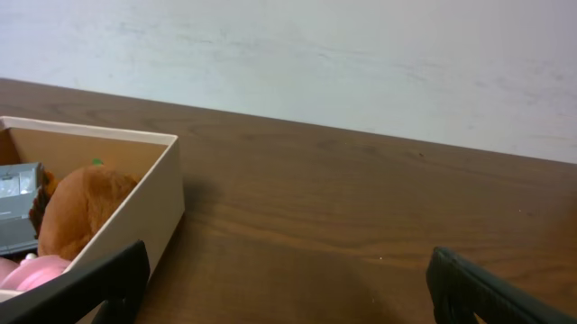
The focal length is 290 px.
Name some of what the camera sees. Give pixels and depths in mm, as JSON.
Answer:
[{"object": "pale wall", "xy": [361, 54], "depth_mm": 517}]

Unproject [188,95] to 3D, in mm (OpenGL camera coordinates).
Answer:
(-202, 136, -610)

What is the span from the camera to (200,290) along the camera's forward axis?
265 millimetres

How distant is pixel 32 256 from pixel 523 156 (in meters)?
0.762

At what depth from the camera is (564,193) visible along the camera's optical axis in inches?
18.60

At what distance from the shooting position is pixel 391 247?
33.6 centimetres

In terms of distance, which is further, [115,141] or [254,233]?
[254,233]

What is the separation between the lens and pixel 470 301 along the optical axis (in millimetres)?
74

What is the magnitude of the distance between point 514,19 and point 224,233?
54.4cm

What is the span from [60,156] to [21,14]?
48.5cm

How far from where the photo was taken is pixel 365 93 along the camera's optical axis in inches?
21.74

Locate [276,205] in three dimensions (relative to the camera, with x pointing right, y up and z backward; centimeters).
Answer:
(-1.2, -5.8, -37.8)

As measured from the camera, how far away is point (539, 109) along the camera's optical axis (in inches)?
20.56

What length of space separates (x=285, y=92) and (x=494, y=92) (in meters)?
0.378

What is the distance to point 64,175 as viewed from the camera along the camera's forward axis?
32.2 cm

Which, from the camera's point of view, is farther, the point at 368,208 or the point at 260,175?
the point at 260,175

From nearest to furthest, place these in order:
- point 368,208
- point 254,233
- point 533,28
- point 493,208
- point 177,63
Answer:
point 254,233
point 368,208
point 493,208
point 533,28
point 177,63

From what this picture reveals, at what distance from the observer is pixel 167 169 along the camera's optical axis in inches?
10.94
